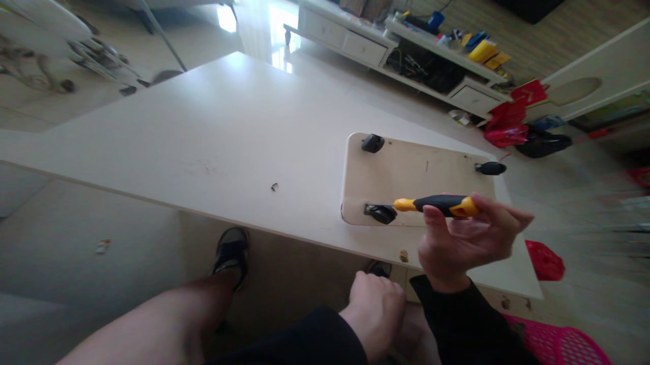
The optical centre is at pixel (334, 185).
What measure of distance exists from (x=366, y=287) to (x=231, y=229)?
60.1cm

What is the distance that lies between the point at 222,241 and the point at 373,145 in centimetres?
70.2

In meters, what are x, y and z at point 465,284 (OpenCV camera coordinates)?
(0.154, 0.155, 0.185)

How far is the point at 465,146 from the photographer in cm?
74.8

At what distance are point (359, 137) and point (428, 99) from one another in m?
1.925

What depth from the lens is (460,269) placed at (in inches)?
6.88

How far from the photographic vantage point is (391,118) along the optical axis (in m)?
1.244

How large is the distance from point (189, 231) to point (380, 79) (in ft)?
7.165

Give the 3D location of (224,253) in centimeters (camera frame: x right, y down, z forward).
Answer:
(-37.7, 31.0, 53.7)

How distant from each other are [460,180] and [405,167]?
17.9 centimetres

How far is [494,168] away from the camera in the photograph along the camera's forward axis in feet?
1.404

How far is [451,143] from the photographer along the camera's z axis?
739mm

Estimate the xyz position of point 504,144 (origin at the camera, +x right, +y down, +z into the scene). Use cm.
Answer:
(182.9, -58.6, 169.9)

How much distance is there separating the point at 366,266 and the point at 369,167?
2.109 feet

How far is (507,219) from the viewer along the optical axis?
135mm

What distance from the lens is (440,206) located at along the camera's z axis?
171mm

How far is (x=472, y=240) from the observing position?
16.4 centimetres

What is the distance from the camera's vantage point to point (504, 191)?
1.111m
